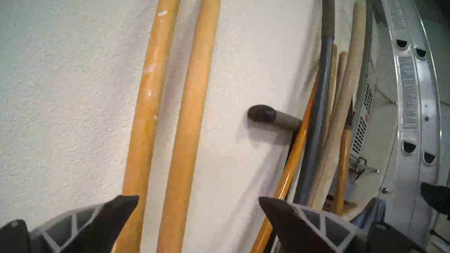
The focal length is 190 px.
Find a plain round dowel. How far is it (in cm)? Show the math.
Location: (178, 187)
Edges: (170, 165), (194, 169)
Apparent size = √((194 - 170)² + (169 - 165)²) = 24 px
Actual size ≈ 2.9 cm
Distance from the camera = focal length × actual size / apparent size = 190 × 2.9 / 24 = 23.0 cm
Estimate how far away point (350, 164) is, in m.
1.709
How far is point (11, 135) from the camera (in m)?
0.176
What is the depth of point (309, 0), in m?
0.429
